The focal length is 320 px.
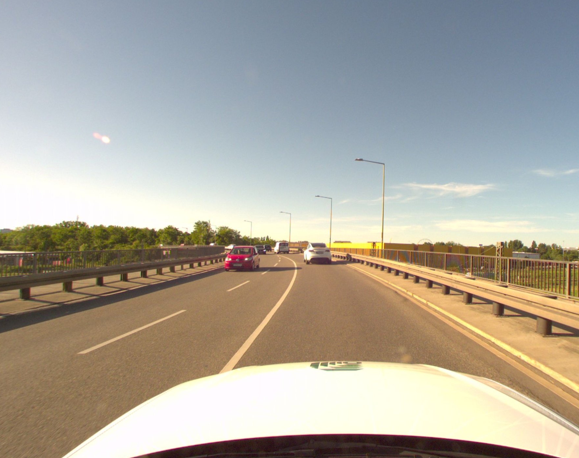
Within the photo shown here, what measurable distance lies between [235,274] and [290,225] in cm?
5729

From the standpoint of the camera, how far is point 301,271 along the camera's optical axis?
1682 centimetres

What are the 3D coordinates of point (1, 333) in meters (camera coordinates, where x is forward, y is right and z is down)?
(6.19, -4.92, 1.80)

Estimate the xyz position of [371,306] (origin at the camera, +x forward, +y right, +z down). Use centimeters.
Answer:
(726, 197, 181)

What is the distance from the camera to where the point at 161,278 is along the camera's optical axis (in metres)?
14.5

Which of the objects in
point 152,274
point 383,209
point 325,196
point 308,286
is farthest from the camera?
point 325,196

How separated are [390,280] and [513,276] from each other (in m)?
4.12

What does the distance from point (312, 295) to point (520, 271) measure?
645cm

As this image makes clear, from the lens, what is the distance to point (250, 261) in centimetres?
1941

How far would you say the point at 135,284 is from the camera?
1249 centimetres

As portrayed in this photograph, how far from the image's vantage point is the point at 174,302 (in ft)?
28.5

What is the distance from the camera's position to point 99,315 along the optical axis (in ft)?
24.4

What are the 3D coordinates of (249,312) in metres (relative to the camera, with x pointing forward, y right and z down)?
(7.03, -0.82, 1.80)

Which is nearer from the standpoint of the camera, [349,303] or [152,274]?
[349,303]

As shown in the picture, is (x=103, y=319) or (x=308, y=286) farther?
(x=308, y=286)

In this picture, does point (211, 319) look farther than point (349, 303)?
No

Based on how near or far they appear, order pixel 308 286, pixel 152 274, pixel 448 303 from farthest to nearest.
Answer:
pixel 152 274 → pixel 308 286 → pixel 448 303

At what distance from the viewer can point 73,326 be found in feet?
21.2

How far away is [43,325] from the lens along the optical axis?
263 inches

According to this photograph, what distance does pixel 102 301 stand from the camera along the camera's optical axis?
929cm

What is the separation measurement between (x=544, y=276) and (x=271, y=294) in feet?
25.5

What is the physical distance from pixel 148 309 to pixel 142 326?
1.75 meters

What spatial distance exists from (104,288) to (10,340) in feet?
18.9
